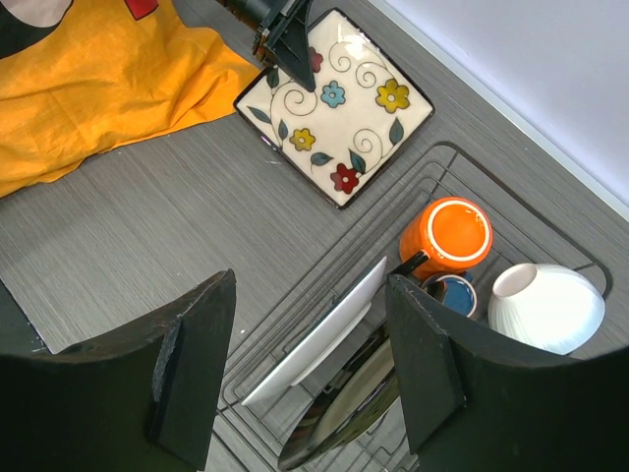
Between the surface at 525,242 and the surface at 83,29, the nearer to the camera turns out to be the surface at 83,29.
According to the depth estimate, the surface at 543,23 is 50.4 centimeters from the camera.
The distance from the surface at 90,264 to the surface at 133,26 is 31.3 centimeters.
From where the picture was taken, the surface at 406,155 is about 57.1 centimeters away.
